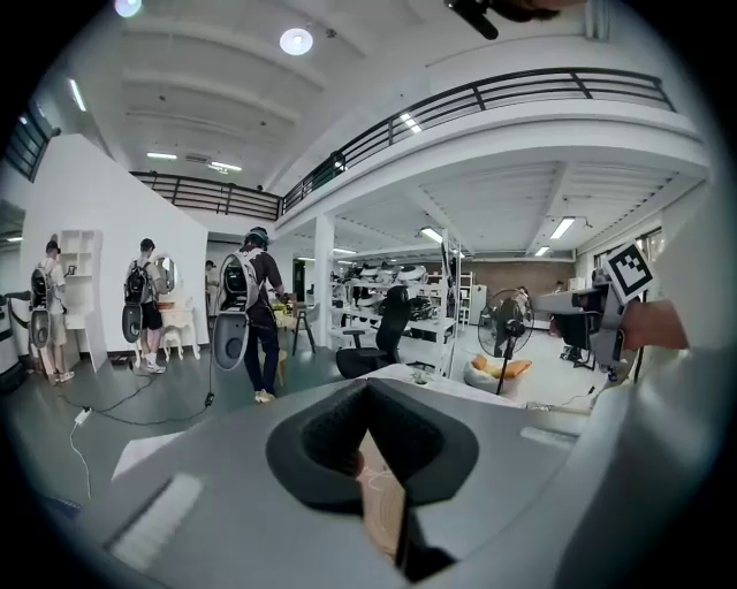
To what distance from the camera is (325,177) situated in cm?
309.5

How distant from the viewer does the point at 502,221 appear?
3007 mm

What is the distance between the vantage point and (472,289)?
214.66 inches

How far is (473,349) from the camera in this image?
361.5 cm

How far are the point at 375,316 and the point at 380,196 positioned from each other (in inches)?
64.79

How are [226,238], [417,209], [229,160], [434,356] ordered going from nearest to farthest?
[434,356], [417,209], [226,238], [229,160]

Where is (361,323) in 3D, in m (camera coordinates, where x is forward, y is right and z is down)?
(3.264, -0.123, 0.584)

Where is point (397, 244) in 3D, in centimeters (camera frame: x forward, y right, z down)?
(560.0, 100.8, -162.4)

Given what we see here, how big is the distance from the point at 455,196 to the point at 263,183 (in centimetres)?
737.1

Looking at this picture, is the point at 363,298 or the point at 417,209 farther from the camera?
the point at 417,209

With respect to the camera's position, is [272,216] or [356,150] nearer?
[356,150]

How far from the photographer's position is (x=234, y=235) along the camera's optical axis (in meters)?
3.66

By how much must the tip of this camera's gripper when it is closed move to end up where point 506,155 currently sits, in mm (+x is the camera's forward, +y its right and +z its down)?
(944, 1228, -1283)

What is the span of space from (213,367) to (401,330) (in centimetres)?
255.5

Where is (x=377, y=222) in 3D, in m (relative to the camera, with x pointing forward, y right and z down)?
(3.918, 0.228, -1.668)

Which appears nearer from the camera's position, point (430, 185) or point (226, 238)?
point (430, 185)

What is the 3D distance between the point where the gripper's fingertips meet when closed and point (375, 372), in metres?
0.78

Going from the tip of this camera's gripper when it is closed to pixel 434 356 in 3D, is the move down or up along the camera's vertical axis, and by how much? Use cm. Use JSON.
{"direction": "down", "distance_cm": 65.4}

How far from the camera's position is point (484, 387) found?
1.97 metres

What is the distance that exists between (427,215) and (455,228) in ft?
3.37

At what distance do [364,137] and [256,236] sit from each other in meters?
2.51

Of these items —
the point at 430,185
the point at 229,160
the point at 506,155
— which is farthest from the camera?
the point at 229,160

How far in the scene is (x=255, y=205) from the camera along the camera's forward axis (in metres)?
3.90

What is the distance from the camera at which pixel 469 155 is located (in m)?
1.23

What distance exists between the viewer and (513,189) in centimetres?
187.3

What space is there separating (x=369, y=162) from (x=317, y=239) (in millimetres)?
1521

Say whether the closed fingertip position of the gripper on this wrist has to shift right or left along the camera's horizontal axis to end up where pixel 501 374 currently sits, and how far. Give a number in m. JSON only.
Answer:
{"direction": "right", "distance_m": 1.452}
